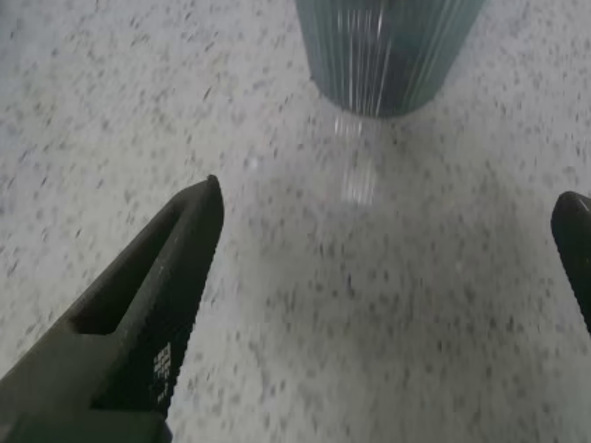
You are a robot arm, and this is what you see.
Comparing point (472, 419) and point (62, 361), the more distant object is point (472, 419).
Comparing point (220, 309) and point (176, 55), the more distant object is point (176, 55).
Looking through the camera, point (247, 92) is about 22.5 centimeters away.
Straight-line distance, point (176, 55) to point (78, 38): 5.2 centimeters.
